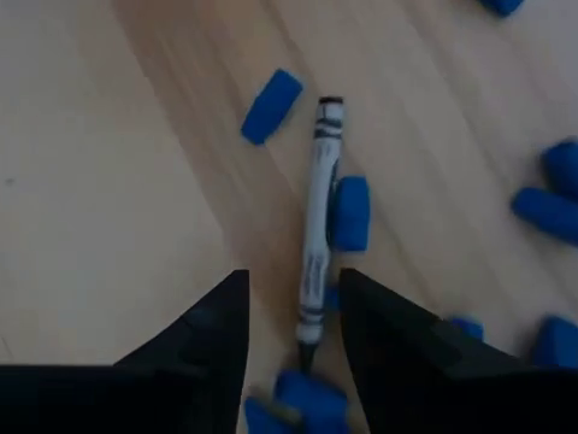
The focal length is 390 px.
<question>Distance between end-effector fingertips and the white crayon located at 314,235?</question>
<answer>0.025 m, roughly.</answer>
